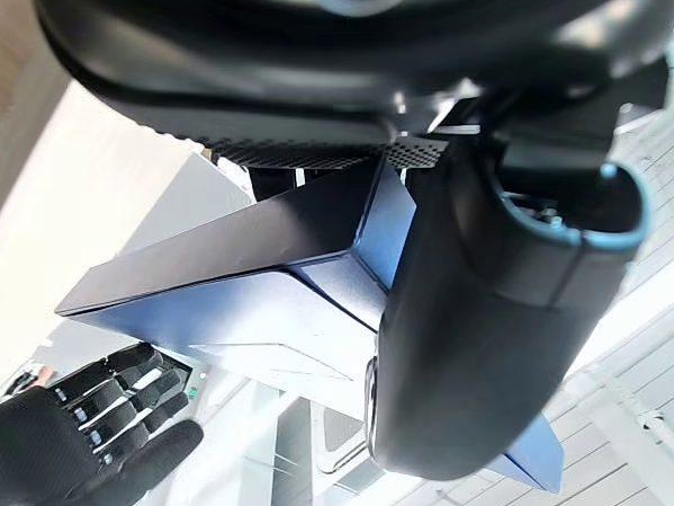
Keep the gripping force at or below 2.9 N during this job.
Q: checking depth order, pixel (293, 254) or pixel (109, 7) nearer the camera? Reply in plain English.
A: Of pixel (293, 254) and pixel (109, 7), nearest the camera position is pixel (109, 7).
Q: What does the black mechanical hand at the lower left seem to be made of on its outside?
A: Black plastic or rubber, with some metal
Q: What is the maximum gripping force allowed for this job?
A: 2.9 N
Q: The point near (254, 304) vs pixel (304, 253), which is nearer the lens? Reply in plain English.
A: Between the point near (254, 304) and pixel (304, 253), the one that comes first in depth is pixel (304, 253).
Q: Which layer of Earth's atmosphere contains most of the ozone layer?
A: The stratosphere
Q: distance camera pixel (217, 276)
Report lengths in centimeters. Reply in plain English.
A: From the viewpoint of this photo, pixel (217, 276) is 9.9cm away.
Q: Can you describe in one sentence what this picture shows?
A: A close-up from a robot's wrist shows glossy and matte black robot parts in front of a dark blue box-like object, with a black mechanical hand at the lower left and a bright room behind.
